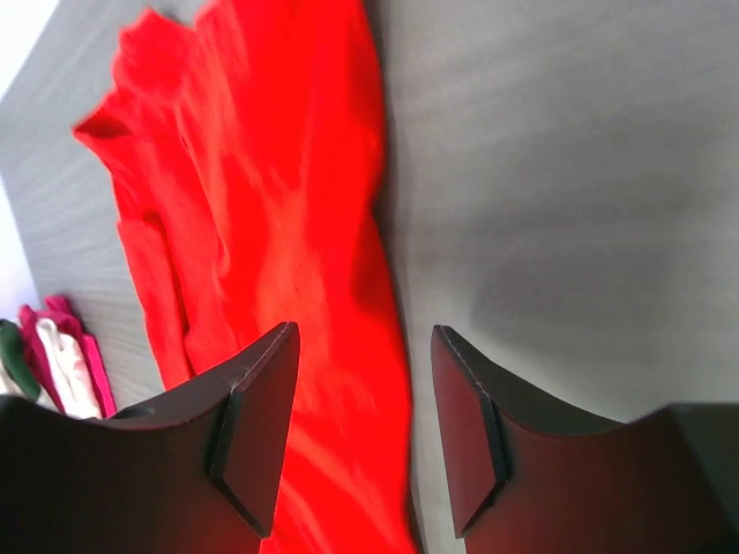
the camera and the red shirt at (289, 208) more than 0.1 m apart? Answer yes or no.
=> yes
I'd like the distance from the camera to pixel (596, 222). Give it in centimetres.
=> Estimated at 11.9 cm.
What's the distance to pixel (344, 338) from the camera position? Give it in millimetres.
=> 173 mm, roughly.
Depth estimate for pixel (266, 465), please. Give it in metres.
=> 0.105 m, roughly.
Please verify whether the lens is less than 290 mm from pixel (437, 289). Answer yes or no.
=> yes
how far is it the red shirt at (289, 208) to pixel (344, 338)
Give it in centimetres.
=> Around 5.4 cm.
